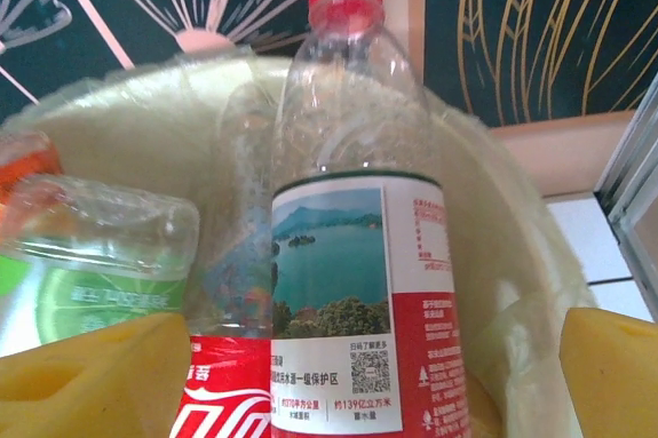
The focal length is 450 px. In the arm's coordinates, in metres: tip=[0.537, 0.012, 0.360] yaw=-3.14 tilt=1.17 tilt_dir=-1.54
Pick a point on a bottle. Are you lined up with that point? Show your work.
Bottle: pixel (367, 360)
Going straight down, the gripper lands at: (383, 382)
Gap right in the image ≈ -0.004 m
Gap up in the image ≈ 0.005 m
Image right, in the arm's axes = (cos(yaw), sin(yaw)) = (cos(-3.14), sin(-3.14)) = (-1.000, -0.002)
Image up, in the arm's axes = (-sin(yaw), cos(yaw)) = (0.002, -1.000)
Move = gap right * image right + gap up * image up = -0.004 * (-1.000, -0.002) + 0.005 * (0.002, -1.000) = (0.004, -0.005) m
Target = tip + move = (0.537, 0.012) + (0.004, -0.005) = (0.541, 0.007) m
Distance to move = sqrt(0.004^2 + (-0.005)^2) = 0.006 m
Lined up (within 0.02 m)? 0.006 < 0.02, so yes
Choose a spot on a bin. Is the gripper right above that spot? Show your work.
Bin: pixel (136, 128)
Going straight down, the gripper lands at: (383, 382)
Gap right in the image ≈ -0.127 m
Gap up in the image ≈ 0.134 m
Image right, in the arm's axes = (cos(yaw), sin(yaw)) = (cos(-3.14), sin(-3.14)) = (-1.000, -0.002)
Image up, in the arm's axes = (-sin(yaw), cos(yaw)) = (0.002, -1.000)
Move = gap right * image right + gap up * image up = -0.127 * (-1.000, -0.002) + 0.134 * (0.002, -1.000) = (0.127, -0.134) m
Target = tip + move = (0.537, 0.012) + (0.127, -0.134) = (0.664, -0.122) m
Distance to move = sqrt(0.127^2 + (-0.134)^2) = 0.185 m
Lined up (within 0.02 m)? 0.185 >= 0.02, so no
